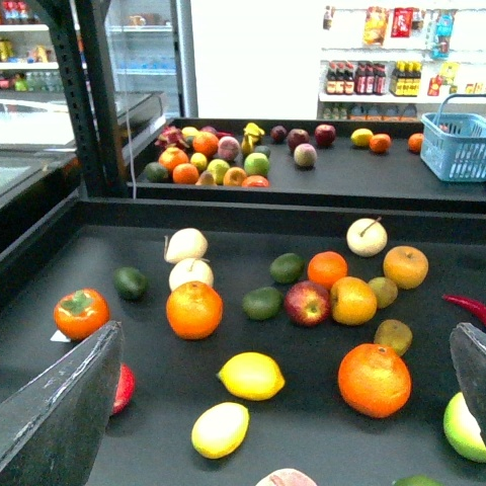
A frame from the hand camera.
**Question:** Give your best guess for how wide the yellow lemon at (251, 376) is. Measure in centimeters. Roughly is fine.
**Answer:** That'd be about 8 centimeters.

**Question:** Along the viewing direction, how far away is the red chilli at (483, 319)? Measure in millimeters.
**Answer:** 710 millimeters, roughly.

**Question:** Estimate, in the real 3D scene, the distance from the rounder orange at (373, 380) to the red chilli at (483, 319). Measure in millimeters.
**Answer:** roughly 310 millimeters

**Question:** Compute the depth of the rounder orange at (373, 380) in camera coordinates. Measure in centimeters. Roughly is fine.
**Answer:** It's roughly 53 centimeters from the lens.

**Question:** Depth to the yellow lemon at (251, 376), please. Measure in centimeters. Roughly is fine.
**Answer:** It's 57 centimeters away.

